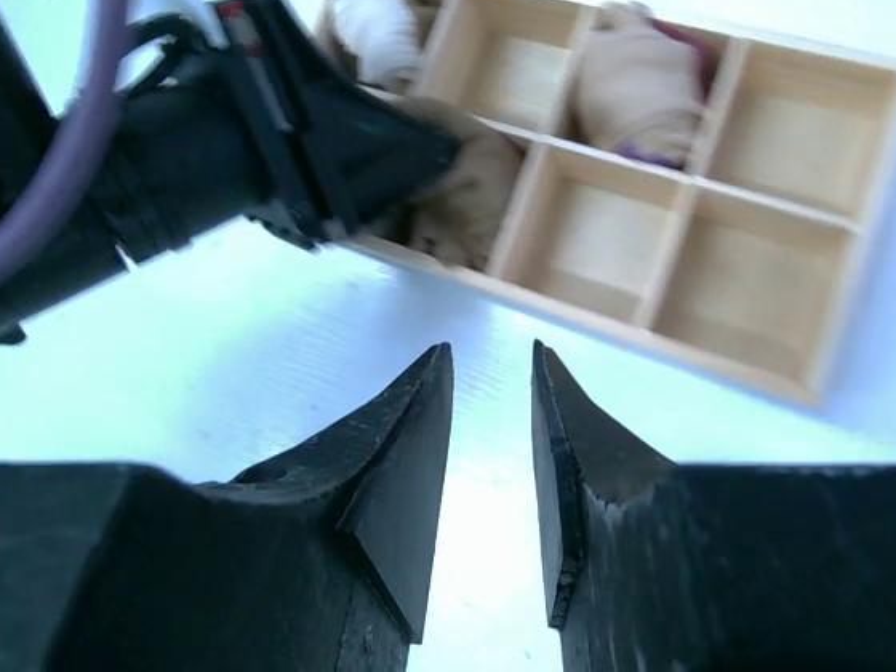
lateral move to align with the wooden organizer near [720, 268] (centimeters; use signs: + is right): 11
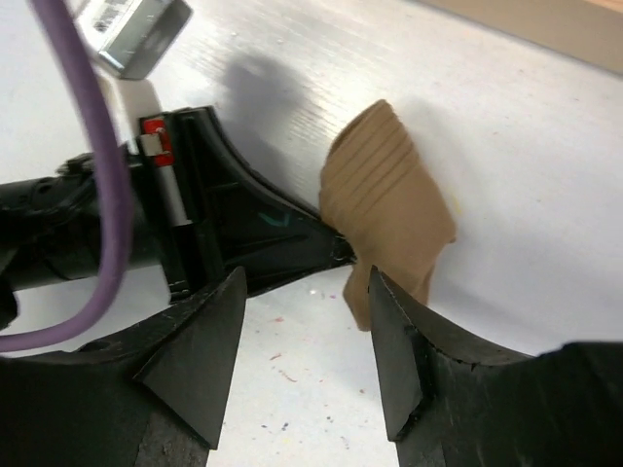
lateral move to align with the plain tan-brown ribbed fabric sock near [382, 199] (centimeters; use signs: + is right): 4
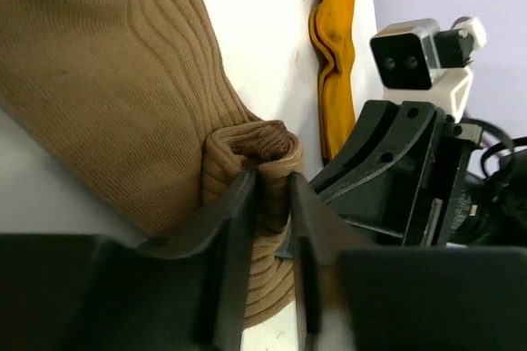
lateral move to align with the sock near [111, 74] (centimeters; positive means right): -5
